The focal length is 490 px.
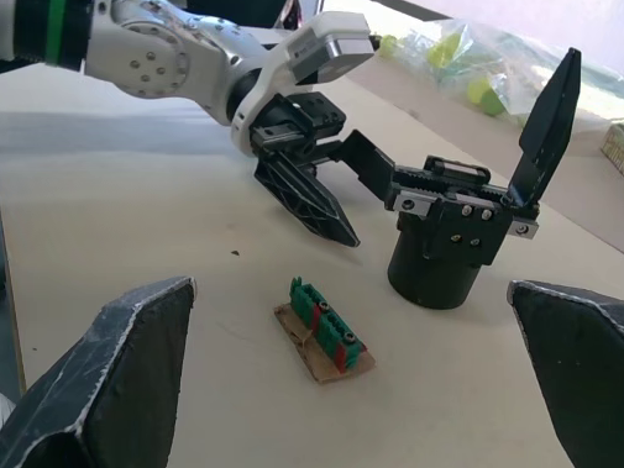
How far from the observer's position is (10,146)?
31.8 cm

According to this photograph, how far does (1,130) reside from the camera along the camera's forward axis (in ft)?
1.091

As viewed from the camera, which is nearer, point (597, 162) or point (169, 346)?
point (169, 346)

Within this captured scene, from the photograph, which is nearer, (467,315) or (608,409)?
(608,409)

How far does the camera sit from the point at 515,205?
0.230 meters

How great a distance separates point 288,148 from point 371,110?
0.253m

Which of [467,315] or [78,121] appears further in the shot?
[78,121]

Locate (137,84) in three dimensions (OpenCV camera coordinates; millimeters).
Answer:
(-111, -95, 314)

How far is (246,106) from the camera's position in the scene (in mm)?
298

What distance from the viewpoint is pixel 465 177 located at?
0.805ft

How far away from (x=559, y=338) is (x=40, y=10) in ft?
1.022

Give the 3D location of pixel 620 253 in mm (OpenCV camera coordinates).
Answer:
(234, 15, 359)

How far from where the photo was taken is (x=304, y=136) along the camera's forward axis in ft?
0.991

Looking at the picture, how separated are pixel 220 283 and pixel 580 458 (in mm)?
189

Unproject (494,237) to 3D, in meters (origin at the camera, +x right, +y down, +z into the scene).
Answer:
(0.088, 0.002, 0.230)

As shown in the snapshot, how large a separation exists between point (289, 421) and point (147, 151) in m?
0.235

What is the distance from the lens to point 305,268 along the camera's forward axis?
0.880 feet

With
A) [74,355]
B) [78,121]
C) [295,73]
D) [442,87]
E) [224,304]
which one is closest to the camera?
[74,355]

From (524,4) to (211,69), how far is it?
893mm

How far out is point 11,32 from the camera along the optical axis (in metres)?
0.279

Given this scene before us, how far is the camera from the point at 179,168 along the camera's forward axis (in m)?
0.334

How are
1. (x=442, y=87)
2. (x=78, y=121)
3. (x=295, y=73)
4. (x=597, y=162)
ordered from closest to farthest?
(x=295, y=73) < (x=78, y=121) < (x=597, y=162) < (x=442, y=87)

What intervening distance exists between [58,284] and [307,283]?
11.8 cm
